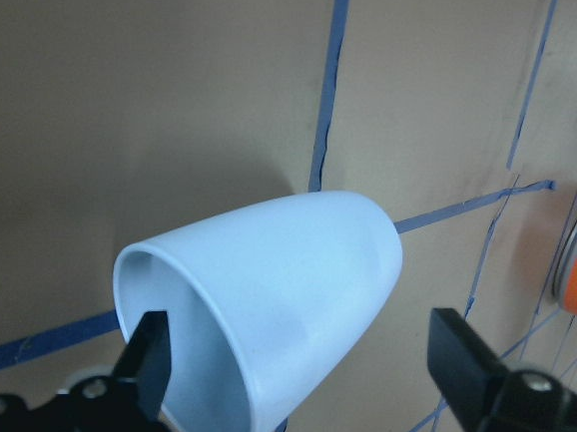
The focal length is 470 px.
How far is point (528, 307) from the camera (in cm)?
59.0
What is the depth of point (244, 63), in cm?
19.0
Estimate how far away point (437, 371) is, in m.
0.144
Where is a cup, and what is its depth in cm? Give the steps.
Location: (270, 287)
Endpoints: (236, 211), (299, 402)
Size in pixels = sqrt((299 - 236)^2 + (402 - 211)^2) = 201 px
Actual size ≈ 6.9 cm
Depth = focal length * actual size / size in pixels = 470 * 6.9 / 201 = 16.1 cm
